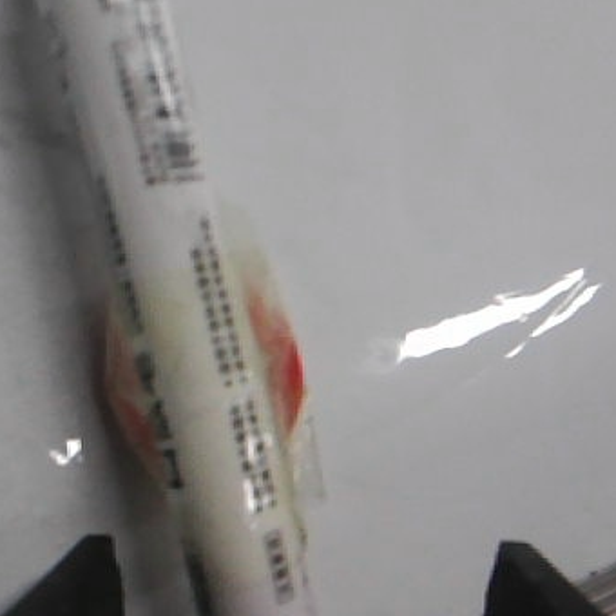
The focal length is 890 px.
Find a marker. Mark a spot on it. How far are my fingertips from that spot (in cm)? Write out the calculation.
Where the fingertips would meet: at (305, 602), depth ~ 11.6 cm
Marker: at (189, 343), depth ~ 10.7 cm
Ahead = object depth - fingertip depth = 10.7 - 11.6 = -0.9 cm
Right of the fingertips ~ -1.4 cm
Down from the fingertips ~ -3.4 cm
Straight-line distance = sqrt(ahead**2 + right**2 + down**2) = sqrt((-0.9)**2 + (-1.4)**2 + (-3.4)**2) = 3.8 cm
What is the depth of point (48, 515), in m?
0.130
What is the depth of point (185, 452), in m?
0.107
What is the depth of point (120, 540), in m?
0.135
